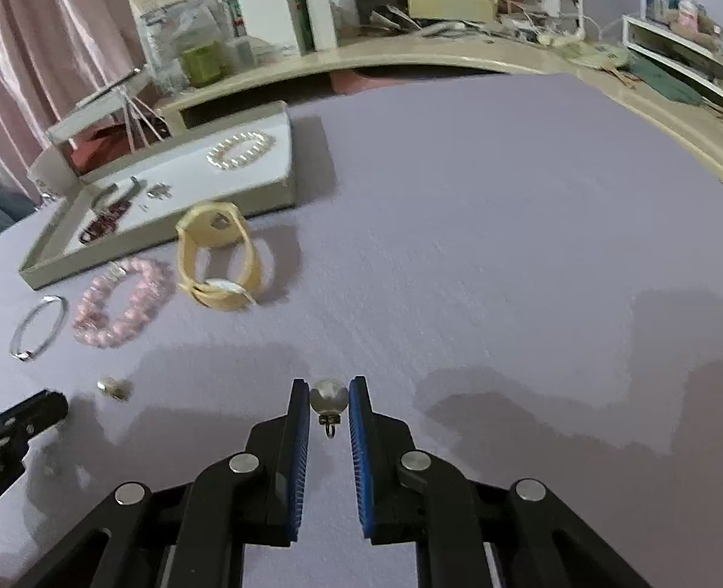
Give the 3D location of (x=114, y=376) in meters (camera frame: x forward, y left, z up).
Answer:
(0.196, 0.156, -0.053)

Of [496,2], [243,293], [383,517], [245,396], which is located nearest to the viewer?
[383,517]

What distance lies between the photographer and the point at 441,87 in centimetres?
42.3

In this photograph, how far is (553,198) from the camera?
25.1 cm

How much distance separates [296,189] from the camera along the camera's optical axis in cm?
29.1

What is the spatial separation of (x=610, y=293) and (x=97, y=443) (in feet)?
1.038

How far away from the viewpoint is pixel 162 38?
0.559 m

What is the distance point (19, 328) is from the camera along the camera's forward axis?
0.243 meters

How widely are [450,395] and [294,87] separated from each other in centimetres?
79.6

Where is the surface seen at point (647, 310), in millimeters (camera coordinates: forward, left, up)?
(178, -174, -9)

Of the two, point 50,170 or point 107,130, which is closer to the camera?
point 50,170

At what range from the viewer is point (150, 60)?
60.1 cm

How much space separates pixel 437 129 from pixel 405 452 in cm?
33.1

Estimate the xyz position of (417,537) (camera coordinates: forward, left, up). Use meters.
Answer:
(0.066, -0.013, -0.051)

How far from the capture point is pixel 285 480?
75 millimetres

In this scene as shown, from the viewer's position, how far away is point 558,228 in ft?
0.752

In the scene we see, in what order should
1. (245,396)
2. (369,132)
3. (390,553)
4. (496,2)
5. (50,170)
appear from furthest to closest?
(496,2) > (50,170) > (369,132) > (245,396) > (390,553)

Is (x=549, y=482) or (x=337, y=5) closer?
(x=549, y=482)

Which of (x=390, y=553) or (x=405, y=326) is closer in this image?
(x=390, y=553)

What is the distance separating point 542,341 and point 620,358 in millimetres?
48

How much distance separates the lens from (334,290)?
8.65 inches

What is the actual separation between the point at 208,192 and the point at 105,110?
0.513 m

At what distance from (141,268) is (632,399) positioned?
0.334m
